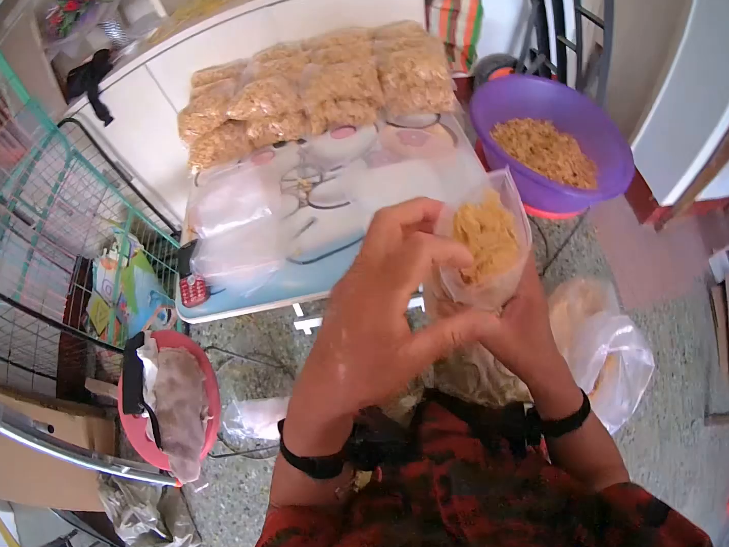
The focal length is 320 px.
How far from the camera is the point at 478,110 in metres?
0.527

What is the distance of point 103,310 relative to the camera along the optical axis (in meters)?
1.225

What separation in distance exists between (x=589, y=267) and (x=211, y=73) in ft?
4.470

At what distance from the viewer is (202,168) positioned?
613 mm

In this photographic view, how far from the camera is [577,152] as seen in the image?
56.8cm

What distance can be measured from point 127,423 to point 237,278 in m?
0.484

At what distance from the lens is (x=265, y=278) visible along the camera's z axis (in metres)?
0.477

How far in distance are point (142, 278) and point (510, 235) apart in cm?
131.0

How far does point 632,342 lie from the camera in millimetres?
467

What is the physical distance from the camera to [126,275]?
111.2cm

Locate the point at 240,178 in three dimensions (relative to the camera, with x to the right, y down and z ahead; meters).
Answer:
(-0.221, -0.169, 0.513)

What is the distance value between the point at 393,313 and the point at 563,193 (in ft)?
1.676

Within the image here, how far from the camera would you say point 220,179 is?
20.11 inches

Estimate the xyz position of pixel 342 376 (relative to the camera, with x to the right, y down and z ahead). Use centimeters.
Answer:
(-1.3, 6.2, 18.1)

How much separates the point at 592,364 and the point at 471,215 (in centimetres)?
48.2

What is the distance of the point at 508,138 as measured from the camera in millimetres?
624

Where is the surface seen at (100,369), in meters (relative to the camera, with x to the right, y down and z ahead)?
(-0.990, 0.377, 0.832)
